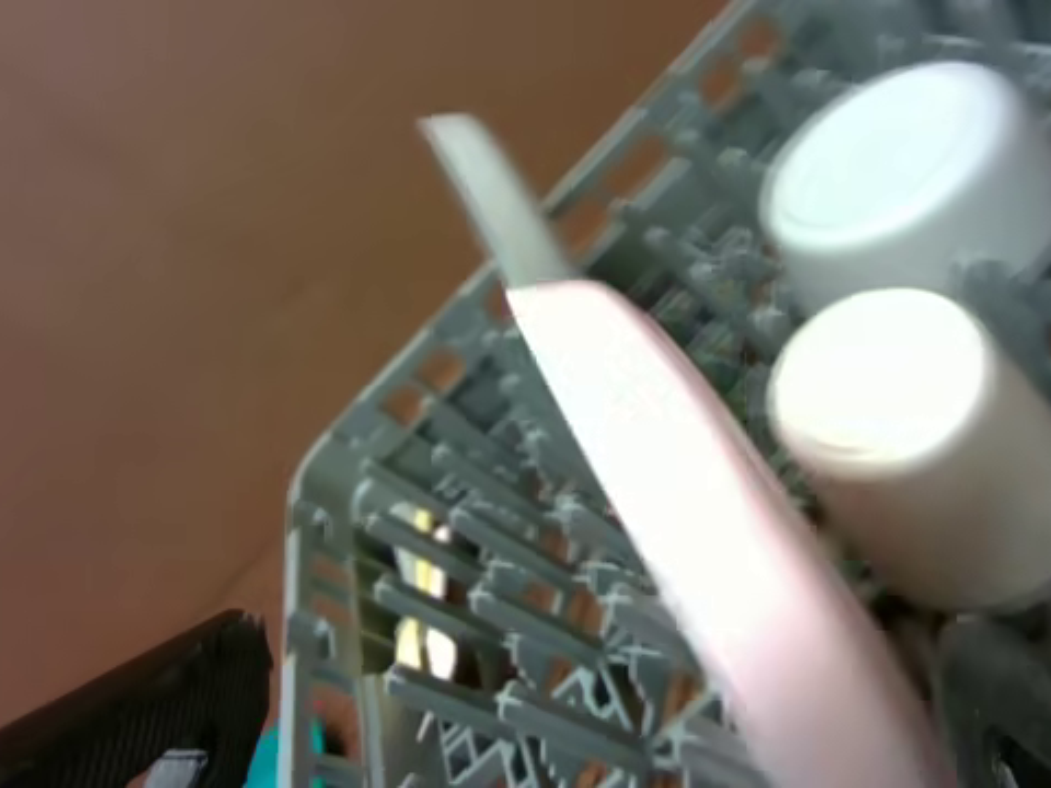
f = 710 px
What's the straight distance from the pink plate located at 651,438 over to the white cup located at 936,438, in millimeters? 66 millimeters
